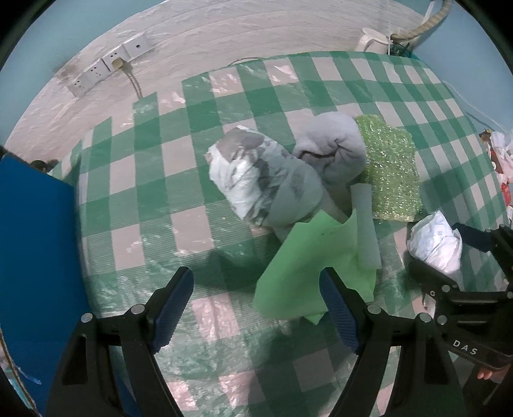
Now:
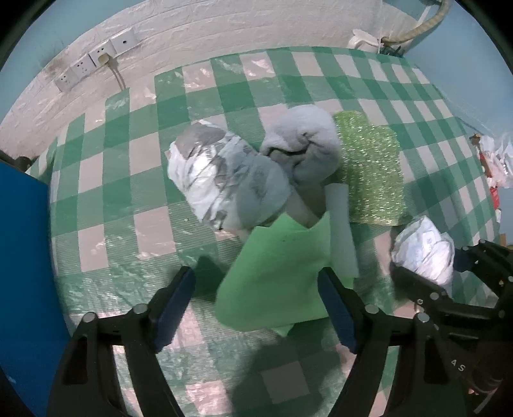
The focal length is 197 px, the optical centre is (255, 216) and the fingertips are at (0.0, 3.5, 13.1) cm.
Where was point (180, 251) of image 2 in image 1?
[219, 247]
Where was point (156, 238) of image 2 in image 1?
[194, 236]
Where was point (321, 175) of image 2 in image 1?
[348, 176]
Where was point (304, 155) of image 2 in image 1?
[332, 158]
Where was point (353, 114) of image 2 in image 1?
[372, 117]
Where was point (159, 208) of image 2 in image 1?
[197, 207]
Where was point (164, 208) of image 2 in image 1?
[202, 208]
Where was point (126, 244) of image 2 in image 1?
[164, 242]
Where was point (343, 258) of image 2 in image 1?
[367, 251]
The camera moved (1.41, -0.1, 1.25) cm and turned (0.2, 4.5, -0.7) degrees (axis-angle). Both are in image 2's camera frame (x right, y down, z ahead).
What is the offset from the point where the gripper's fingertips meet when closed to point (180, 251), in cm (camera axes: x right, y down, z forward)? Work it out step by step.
Same point in image 1: (219, 247)
Lens distortion: too large to triangulate
Depth by eye ≈ 13.2 cm
Right of the camera ≈ -5.3 cm
Down from the camera ≈ 2.5 cm
From the fingertips = (right, down, depth) − fingertips = (-5.3, 2.5, 13.2) − (0.0, 3.5, 13.1) = (-5.3, -1.0, 0.1) cm
Is that point where the fingertips would close? no
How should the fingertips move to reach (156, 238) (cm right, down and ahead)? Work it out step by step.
Same point in image 1: (194, 236)
Lens distortion: too large to triangulate
Depth by eye ≈ 13.2 cm
Right of the camera ≈ -7.3 cm
Down from the camera ≈ 1.6 cm
From the fingertips = (right, down, depth) − fingertips = (-7.3, 1.6, 13.2) − (0.0, 3.5, 13.1) = (-7.3, -1.9, 0.1) cm
Is that point where the fingertips would close? no
